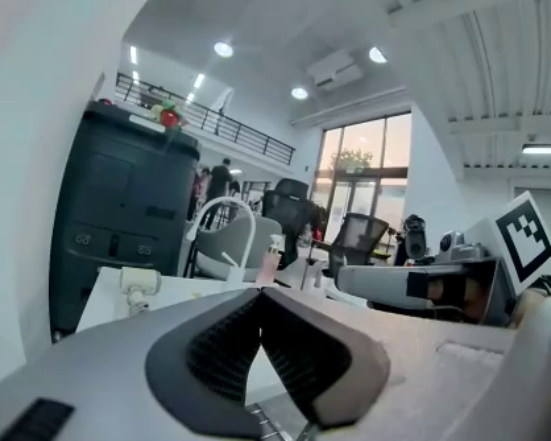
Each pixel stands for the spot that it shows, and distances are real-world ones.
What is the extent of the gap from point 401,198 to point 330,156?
9.815 ft

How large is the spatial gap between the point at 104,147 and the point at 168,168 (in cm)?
25.0

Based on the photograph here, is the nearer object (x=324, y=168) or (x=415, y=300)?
(x=415, y=300)

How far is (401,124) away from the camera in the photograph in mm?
4719

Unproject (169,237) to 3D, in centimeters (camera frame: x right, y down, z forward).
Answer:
(-43.3, 7.8, 75.9)

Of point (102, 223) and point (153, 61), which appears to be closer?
point (102, 223)

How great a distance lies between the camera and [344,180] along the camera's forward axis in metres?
6.270

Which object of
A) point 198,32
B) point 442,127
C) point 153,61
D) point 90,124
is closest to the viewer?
point 90,124

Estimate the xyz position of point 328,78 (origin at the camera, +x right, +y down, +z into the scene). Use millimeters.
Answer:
(1622, -4020, 4756)

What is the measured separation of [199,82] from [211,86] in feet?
1.311

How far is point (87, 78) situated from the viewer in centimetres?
35.1

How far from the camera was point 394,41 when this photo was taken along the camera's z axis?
1145mm

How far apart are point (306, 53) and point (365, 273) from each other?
592.0cm

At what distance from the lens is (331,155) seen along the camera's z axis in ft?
22.171

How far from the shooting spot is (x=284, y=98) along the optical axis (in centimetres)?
599.9

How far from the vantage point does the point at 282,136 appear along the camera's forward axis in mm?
7021

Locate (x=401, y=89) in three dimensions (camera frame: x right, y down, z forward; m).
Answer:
(3.471, -3.358, 4.143)

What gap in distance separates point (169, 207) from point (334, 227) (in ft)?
20.234

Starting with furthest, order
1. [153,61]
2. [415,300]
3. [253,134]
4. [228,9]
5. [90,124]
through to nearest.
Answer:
[253,134] → [153,61] → [228,9] → [90,124] → [415,300]

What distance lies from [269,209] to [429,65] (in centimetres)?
211.8

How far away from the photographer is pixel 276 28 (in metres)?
3.379

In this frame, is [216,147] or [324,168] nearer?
[216,147]

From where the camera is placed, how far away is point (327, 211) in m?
6.699
